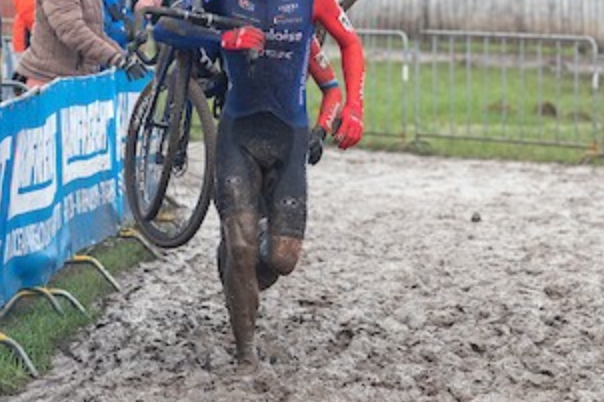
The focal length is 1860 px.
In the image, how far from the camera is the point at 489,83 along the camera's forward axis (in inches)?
784

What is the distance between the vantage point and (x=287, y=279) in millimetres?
11367

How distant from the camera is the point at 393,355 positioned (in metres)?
9.45

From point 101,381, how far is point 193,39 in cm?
169

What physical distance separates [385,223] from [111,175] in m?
2.57

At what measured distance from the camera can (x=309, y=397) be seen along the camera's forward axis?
8.54 meters

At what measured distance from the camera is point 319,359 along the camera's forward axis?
933 centimetres

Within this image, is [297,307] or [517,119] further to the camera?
[517,119]

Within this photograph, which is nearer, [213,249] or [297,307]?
[297,307]

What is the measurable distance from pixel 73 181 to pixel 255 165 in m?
1.97

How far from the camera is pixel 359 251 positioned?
12431 mm

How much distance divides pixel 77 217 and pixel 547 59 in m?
10.8

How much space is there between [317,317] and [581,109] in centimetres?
979

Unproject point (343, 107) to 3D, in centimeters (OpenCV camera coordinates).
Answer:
(20, -46, 913)

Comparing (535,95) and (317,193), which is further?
(535,95)

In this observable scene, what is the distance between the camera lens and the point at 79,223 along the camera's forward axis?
36.3 ft

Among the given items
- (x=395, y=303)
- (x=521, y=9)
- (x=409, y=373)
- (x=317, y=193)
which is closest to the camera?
(x=409, y=373)

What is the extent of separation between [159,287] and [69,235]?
0.65m

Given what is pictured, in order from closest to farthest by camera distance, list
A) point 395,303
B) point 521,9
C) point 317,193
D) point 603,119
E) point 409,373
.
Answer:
point 409,373 < point 395,303 < point 317,193 < point 603,119 < point 521,9

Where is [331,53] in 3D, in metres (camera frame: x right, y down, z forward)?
(0.38, -1.93, 24.23)

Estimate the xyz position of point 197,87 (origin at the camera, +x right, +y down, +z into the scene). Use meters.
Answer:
(-0.54, -0.59, 9.61)

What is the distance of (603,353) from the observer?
957 centimetres

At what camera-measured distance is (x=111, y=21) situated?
42.9 feet
